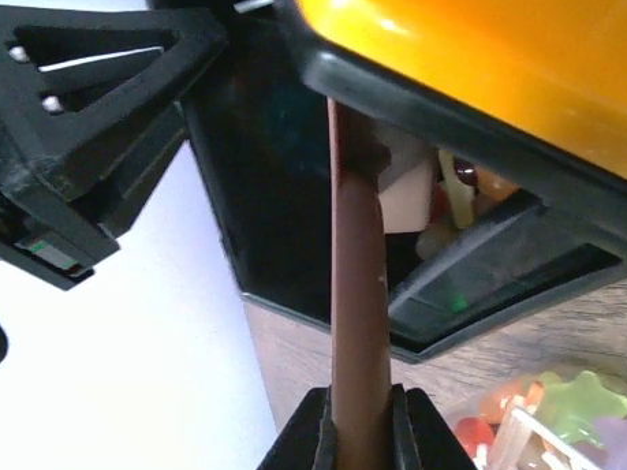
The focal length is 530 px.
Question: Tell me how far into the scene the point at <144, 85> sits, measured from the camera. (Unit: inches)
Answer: About 6.7 in

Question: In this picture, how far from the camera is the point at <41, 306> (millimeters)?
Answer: About 630 mm

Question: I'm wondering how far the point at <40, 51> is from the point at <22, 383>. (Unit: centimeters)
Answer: About 55.0 cm

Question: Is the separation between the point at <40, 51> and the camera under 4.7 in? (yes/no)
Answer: No

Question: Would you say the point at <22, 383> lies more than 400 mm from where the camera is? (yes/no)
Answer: Yes

